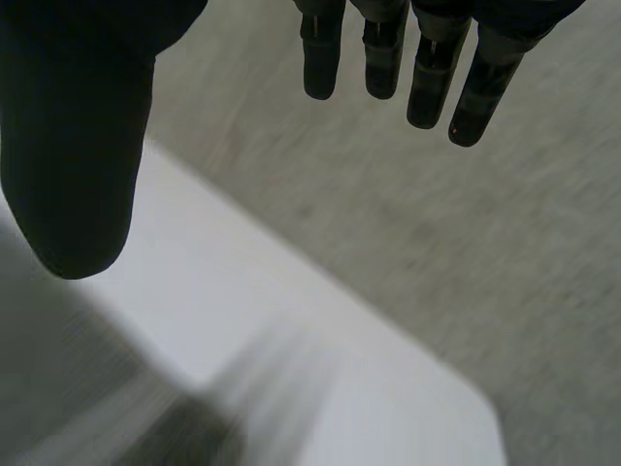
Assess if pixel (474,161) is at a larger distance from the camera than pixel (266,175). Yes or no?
No.
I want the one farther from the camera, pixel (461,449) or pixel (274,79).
Pixel (274,79) lies farther out.
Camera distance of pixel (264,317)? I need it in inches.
Approximately 19.0 inches.
